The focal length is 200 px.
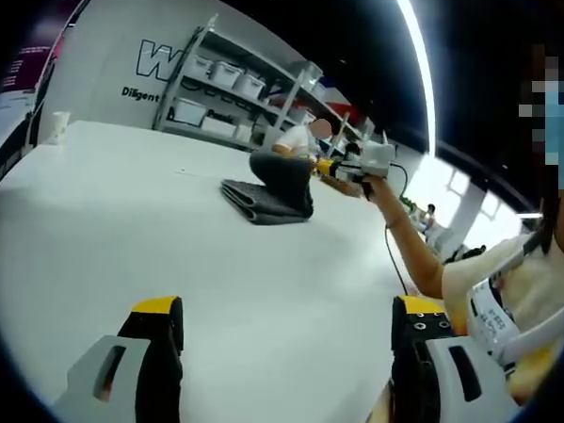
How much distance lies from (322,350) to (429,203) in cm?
581.2

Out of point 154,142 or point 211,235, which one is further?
point 154,142

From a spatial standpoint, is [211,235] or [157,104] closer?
[211,235]

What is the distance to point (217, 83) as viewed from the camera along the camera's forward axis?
1765 millimetres

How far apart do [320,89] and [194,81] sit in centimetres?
203.3

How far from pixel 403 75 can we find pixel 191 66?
3293 mm

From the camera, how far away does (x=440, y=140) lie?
3.763 meters

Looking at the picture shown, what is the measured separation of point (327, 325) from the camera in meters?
0.206

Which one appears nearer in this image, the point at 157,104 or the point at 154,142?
the point at 154,142

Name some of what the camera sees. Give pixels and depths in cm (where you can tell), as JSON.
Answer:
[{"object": "shelves", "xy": [235, 94], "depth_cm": 198.1}, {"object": "cup", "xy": [59, 127]}, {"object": "towel", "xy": [264, 198], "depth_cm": 41.7}, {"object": "table", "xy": [122, 221], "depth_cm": 20.9}]

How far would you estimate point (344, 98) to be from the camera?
4377 millimetres

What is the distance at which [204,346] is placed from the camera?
12.9cm

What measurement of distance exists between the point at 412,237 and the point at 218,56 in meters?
2.918

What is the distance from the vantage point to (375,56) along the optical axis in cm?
228.7

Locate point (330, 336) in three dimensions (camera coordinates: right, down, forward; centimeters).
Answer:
(5.4, 14.2, 19.0)

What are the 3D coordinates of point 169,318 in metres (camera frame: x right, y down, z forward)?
(-0.056, 0.052, 0.076)

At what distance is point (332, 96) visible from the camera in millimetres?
4143

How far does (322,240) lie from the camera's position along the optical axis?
1.465 ft
